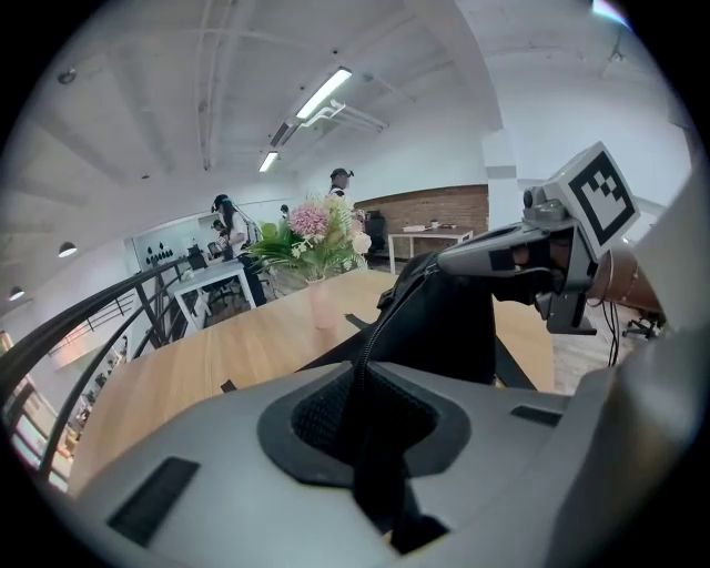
* **distance camera to the surface at (x=287, y=368) (feet):** 1.0
* **camera proximity the surface at (x=407, y=142) vs the surface at (x=318, y=144):** surface at (x=407, y=142)
* **distance the surface at (x=386, y=237) to the surface at (x=206, y=229) (feet):** 16.6
* **proximity winner the surface at (x=343, y=132) vs the surface at (x=275, y=317):** surface at (x=275, y=317)
* **the surface at (x=287, y=368) → the surface at (x=407, y=142) length (feet):** 11.3
